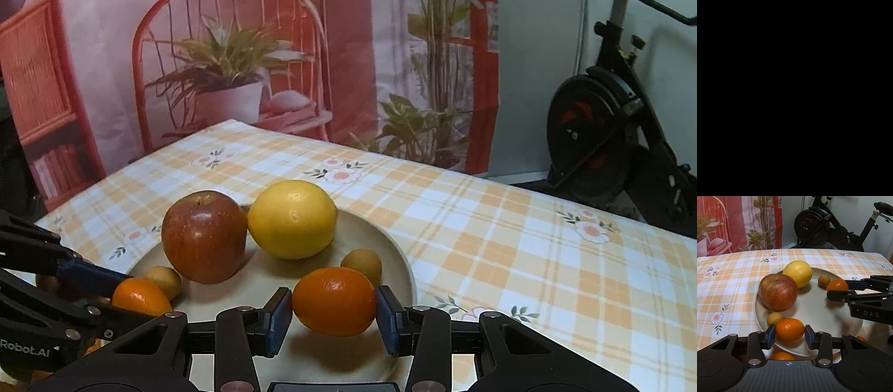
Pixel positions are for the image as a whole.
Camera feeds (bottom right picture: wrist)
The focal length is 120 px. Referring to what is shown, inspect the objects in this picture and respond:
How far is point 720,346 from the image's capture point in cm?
7.2

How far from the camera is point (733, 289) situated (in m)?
0.25

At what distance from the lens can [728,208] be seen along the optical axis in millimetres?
412

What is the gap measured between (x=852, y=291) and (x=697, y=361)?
200 millimetres

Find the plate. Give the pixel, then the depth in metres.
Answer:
(812, 312), 0.213 metres

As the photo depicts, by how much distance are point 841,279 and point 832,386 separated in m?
0.20

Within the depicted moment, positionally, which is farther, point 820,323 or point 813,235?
point 813,235

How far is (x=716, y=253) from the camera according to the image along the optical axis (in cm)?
48.2

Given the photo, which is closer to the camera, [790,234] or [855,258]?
[855,258]

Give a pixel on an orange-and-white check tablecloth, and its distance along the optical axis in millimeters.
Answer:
(728, 280), 269 millimeters

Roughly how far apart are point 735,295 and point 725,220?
48.5 centimetres

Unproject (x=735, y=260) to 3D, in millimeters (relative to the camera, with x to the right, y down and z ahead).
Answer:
(-189, -108, 336)

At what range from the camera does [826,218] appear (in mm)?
977

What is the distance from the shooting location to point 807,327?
0.451 ft

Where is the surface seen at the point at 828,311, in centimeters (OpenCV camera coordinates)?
(6.3, 3.2, 21.5)

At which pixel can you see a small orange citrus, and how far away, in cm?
[789,330], 13.9 cm

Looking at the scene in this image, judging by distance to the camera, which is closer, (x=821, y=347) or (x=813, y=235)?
(x=821, y=347)

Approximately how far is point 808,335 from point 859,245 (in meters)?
1.15

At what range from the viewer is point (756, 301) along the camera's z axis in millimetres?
195

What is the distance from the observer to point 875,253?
45.7 cm

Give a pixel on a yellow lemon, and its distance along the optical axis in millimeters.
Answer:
(797, 273), 217 millimeters
